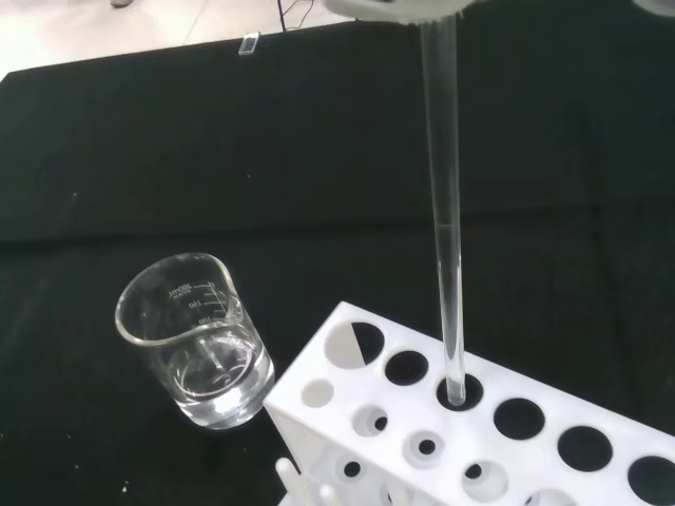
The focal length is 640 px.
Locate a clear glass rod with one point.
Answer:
(446, 221)

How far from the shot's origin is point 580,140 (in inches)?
21.03

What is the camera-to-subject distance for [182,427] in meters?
0.423

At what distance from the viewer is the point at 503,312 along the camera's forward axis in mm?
432

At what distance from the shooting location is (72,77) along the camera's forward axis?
81.6 centimetres

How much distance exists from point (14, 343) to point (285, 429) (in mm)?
289

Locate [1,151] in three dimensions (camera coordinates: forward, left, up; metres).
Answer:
(0.724, 0.377, 0.115)

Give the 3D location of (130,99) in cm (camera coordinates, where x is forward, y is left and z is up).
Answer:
(74.5, 24.1, 17.8)

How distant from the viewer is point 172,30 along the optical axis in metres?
2.615

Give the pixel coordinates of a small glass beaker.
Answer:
(196,341)

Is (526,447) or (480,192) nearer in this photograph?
(526,447)

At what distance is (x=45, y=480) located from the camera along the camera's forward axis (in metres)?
0.418

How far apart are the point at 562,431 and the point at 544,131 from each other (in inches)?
13.39

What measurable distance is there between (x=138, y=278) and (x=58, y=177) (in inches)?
13.31

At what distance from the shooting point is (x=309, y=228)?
0.531 meters

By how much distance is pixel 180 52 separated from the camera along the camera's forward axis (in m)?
0.804

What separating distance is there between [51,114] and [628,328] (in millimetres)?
662

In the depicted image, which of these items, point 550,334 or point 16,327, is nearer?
point 550,334

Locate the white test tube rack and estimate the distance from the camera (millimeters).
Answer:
(496, 443), 278 millimeters
